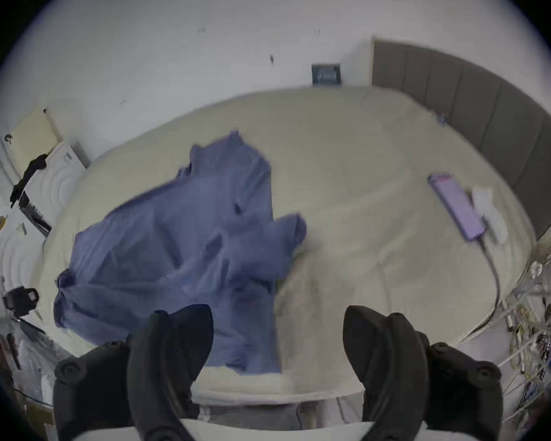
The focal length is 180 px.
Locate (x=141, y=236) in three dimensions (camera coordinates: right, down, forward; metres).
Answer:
(-0.257, 0.028, 0.286)

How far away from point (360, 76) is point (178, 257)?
130.5cm

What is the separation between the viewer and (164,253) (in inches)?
10.23

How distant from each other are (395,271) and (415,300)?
50 mm

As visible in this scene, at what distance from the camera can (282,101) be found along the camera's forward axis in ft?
2.071

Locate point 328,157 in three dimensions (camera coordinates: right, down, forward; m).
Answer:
(0.111, -0.134, 0.356)

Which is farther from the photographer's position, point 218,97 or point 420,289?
point 218,97

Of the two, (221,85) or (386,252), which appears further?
(221,85)

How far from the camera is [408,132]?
1.247 ft

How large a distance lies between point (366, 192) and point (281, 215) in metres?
0.155

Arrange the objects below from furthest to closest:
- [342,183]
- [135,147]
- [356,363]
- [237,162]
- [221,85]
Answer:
1. [221,85]
2. [135,147]
3. [237,162]
4. [342,183]
5. [356,363]

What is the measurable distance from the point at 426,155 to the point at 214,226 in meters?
0.501

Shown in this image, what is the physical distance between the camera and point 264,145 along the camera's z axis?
0.417 metres

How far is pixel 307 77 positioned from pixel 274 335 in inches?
47.09

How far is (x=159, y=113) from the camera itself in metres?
0.874

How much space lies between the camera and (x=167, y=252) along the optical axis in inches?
10.33

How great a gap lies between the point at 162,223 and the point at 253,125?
386 millimetres

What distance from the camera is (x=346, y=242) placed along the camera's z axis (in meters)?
0.240

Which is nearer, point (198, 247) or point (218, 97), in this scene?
point (198, 247)

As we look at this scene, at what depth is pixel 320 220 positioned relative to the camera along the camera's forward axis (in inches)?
10.54

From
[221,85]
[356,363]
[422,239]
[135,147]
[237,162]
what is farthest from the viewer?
[221,85]

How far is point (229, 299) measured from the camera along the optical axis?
20.3 cm

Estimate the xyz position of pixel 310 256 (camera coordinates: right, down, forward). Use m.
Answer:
(0.047, 0.048, 0.235)
